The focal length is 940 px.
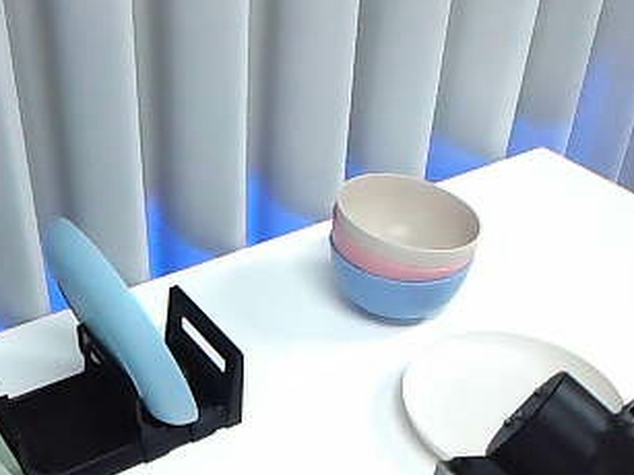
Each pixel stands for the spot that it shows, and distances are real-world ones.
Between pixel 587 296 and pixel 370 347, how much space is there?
279 mm

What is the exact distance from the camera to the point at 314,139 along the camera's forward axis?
1.078 metres

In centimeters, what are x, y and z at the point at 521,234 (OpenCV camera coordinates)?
(25.2, -0.4, 116.6)

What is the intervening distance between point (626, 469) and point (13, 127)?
785mm

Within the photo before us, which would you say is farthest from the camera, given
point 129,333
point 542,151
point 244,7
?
point 542,151

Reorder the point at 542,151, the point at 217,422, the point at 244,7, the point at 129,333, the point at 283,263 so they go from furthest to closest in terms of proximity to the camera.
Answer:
the point at 542,151 → the point at 283,263 → the point at 244,7 → the point at 217,422 → the point at 129,333

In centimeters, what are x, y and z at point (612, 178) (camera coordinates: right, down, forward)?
(45.6, -9.1, 147.4)

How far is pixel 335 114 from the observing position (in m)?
1.074

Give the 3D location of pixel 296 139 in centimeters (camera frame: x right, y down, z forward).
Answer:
(-2.4, -11.2, 107.4)

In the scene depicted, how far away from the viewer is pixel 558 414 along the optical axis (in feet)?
1.609

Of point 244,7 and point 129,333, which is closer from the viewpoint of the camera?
point 129,333

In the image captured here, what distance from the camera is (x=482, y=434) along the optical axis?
2.781 feet

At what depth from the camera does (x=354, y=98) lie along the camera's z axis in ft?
3.668

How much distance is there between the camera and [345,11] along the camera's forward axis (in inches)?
39.62

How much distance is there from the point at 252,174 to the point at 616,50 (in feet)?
1.888

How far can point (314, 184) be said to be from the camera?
3.659 feet

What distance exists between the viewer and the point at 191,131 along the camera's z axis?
98.6 centimetres

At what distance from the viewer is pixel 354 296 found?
3.186ft

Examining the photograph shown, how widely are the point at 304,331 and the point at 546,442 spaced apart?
1.611 ft

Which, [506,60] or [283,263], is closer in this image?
[283,263]

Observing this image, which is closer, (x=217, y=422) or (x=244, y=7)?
(x=217, y=422)

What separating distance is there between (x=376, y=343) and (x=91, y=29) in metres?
0.411

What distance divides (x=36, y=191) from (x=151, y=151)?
139 millimetres
